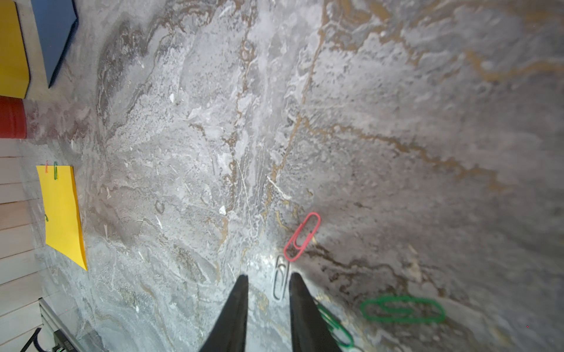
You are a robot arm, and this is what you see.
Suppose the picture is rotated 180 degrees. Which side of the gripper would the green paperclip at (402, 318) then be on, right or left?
Left
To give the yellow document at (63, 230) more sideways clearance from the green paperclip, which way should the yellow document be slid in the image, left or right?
Left
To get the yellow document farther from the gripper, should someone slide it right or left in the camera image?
Left
